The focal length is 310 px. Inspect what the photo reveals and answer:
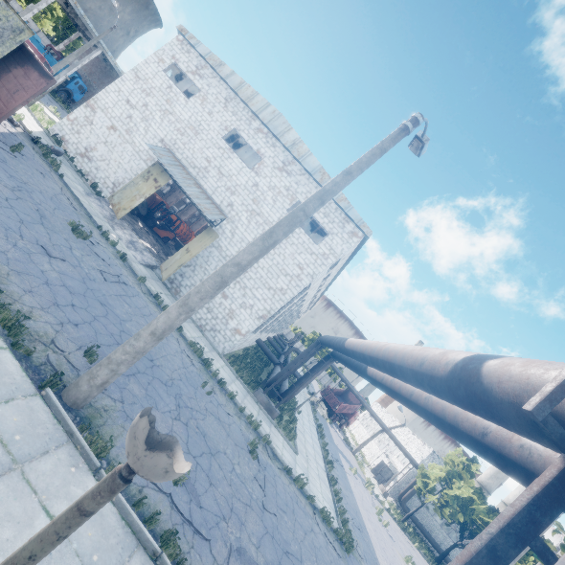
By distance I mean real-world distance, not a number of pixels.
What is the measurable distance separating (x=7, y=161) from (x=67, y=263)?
5351mm

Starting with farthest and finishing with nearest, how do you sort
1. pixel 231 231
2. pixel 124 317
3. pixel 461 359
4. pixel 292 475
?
1. pixel 231 231
2. pixel 292 475
3. pixel 124 317
4. pixel 461 359

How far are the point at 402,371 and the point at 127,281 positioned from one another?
39.6 ft

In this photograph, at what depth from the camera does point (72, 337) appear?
716 cm

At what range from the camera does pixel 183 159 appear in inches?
771

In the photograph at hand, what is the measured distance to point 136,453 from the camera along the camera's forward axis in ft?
3.84

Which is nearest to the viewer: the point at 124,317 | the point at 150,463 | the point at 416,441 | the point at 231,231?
the point at 150,463

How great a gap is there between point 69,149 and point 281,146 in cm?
1363

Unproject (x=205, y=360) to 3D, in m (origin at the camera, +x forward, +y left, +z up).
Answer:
(13.71, 3.45, -3.49)

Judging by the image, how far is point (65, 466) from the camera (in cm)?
474

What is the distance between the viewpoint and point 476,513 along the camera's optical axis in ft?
93.9

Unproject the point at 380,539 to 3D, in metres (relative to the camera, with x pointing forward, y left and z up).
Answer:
(18.67, -6.06, -15.87)

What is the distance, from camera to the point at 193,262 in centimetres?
1849

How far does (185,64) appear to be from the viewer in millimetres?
20667

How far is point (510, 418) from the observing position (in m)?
2.14

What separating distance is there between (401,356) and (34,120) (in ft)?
84.9

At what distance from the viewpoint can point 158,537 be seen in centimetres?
524

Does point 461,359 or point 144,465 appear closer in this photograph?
point 144,465

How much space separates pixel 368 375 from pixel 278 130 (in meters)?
16.3

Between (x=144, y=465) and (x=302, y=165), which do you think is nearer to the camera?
(x=144, y=465)

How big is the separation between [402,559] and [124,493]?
76.2 ft

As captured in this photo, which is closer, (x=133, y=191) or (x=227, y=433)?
(x=227, y=433)

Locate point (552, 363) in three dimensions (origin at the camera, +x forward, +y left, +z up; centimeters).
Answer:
(205, -182, -55)
